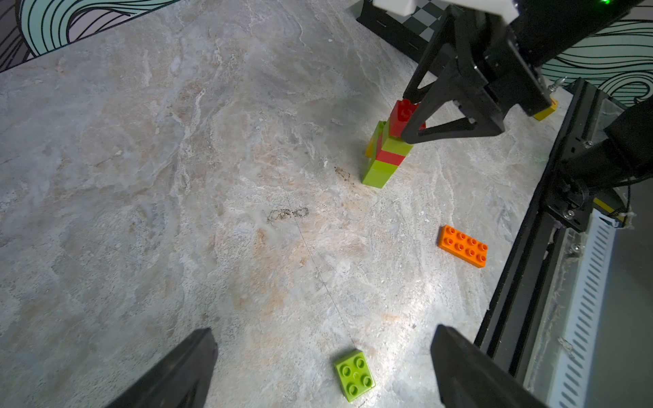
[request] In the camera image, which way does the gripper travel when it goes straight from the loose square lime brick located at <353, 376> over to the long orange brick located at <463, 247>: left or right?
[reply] right
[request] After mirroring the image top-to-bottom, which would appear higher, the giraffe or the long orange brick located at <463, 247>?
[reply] the long orange brick
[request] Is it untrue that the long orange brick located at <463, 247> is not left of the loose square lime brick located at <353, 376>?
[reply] no
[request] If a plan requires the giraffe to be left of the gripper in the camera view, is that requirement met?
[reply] no
